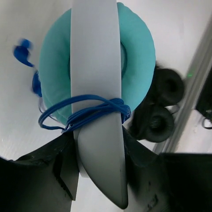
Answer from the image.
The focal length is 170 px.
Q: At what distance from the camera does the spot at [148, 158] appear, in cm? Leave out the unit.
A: 7.7
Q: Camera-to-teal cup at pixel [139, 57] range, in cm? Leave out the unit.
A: 12.3
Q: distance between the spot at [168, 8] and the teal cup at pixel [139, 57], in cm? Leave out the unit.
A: 27.5
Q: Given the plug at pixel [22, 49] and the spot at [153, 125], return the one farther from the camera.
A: spot at [153, 125]
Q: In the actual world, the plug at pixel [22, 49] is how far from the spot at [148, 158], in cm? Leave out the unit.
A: 21.0
